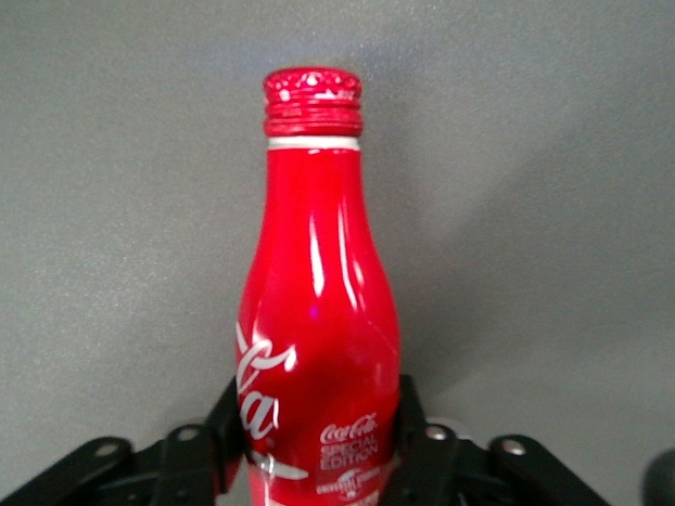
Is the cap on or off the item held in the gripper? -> The cap is on.
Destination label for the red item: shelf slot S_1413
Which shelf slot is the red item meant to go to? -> Shelf slot S_1413.
which is nearer, the surface at [336, 269] or the surface at [590, 140]
Tell me briefly. -> The surface at [336, 269] is closest.
How far off is the surface at [199, 88] from whoever took this picture? Tell me briefly. -> It's about 14.2 cm away.
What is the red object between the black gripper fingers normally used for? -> It is normally used for holding a drink.
From where the camera sits, does the coke bottle at [317, 316] lie nearer than the surface at [429, 118]? Return a boolean. -> True
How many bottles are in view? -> One bottle.
